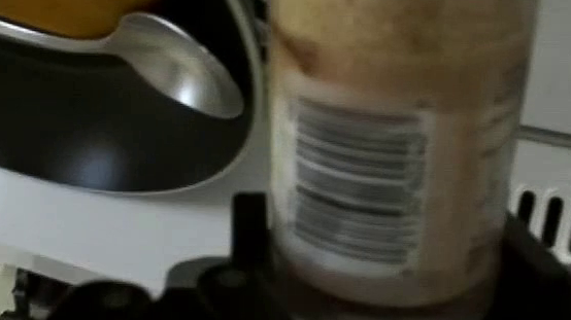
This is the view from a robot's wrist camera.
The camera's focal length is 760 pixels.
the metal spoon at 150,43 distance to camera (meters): 0.263
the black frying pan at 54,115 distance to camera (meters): 0.342
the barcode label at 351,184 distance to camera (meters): 0.124
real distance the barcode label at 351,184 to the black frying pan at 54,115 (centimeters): 24.1
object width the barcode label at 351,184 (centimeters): 2.5
